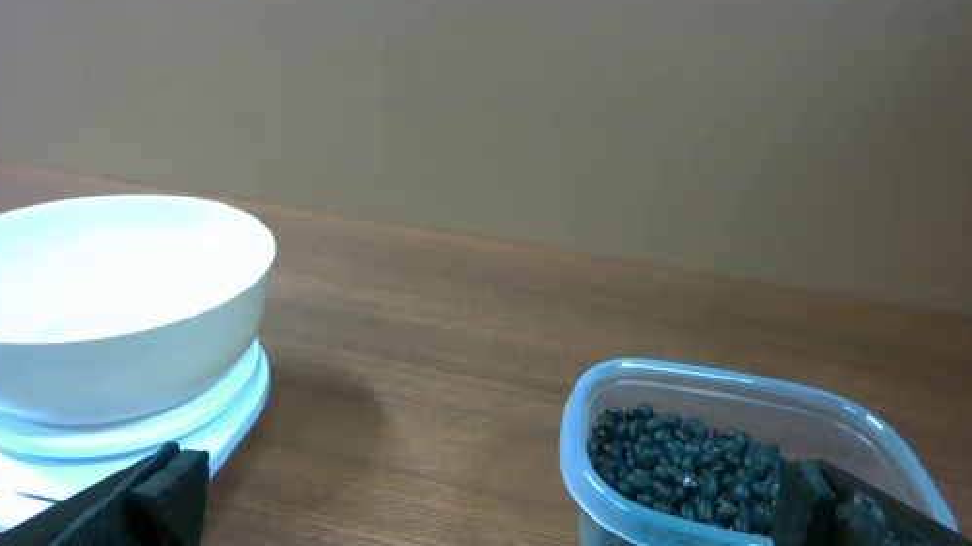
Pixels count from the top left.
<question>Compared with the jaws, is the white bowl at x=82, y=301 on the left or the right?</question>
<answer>left</answer>
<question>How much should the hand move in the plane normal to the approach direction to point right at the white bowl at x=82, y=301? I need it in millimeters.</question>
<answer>left: 250 / down: 109</answer>
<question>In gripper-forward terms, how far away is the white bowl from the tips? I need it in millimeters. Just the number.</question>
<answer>260</answer>
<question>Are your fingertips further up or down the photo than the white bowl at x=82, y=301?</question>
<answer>down</answer>
